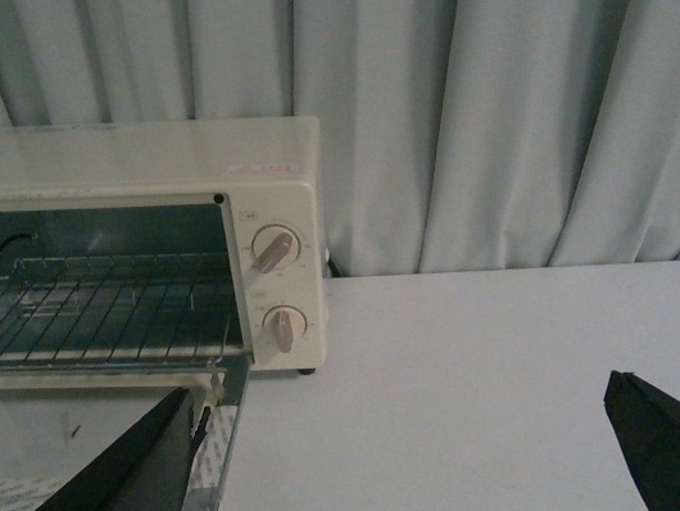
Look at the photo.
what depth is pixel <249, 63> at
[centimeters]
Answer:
51.3 cm
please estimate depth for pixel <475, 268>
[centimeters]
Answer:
65.5 cm
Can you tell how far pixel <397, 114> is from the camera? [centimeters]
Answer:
54.6 cm
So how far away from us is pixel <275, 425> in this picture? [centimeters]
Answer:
43.5 cm
